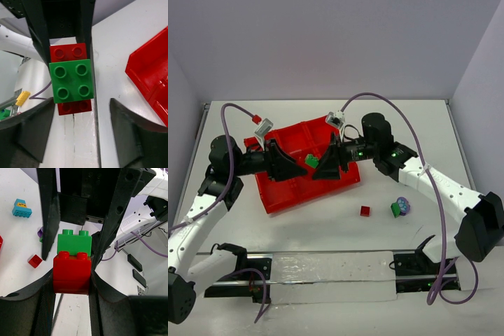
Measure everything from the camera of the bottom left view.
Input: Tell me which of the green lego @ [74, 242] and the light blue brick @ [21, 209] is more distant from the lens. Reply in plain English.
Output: Of the green lego @ [74, 242] and the light blue brick @ [21, 209], the more remote from the camera is the light blue brick.
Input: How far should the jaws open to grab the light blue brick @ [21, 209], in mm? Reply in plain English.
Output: From the image, the width of the light blue brick @ [21, 209] is estimated at 34 millimetres.
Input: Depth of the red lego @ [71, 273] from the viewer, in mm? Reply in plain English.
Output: The camera sees the red lego @ [71, 273] at a depth of 113 millimetres.
